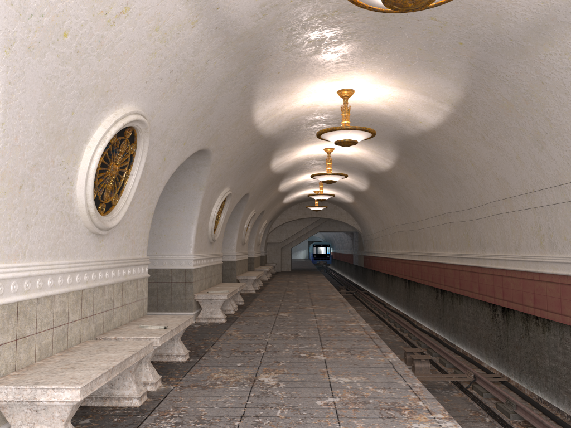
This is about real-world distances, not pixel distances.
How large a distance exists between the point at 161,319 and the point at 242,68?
10.4 ft

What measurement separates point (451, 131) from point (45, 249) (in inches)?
274

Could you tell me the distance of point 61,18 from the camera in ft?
10.0

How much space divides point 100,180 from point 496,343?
8.07 meters

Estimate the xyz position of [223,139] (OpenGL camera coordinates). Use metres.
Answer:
(-0.99, 1.20, -7.89)

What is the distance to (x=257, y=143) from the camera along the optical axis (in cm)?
987

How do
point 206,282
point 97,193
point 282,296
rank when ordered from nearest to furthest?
point 97,193 → point 206,282 → point 282,296

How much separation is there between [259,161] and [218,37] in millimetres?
6525

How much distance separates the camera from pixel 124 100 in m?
4.35

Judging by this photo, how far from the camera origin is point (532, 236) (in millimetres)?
7693

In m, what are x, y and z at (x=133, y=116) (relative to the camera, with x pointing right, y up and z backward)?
(-1.38, 0.89, -4.48)

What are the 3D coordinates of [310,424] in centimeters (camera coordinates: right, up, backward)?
(19, -160, -375)

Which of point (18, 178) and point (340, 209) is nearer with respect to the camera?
point (18, 178)

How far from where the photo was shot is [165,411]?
13.3 ft

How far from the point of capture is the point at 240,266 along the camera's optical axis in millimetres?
15923

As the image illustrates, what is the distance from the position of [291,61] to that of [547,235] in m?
4.47

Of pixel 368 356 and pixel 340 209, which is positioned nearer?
pixel 368 356

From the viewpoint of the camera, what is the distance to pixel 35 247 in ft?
11.8

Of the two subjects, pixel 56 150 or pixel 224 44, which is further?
pixel 224 44

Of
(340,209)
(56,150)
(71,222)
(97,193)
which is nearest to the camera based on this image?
(56,150)

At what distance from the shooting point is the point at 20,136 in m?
3.19

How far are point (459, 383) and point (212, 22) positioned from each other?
7422mm

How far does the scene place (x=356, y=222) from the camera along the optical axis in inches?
1080
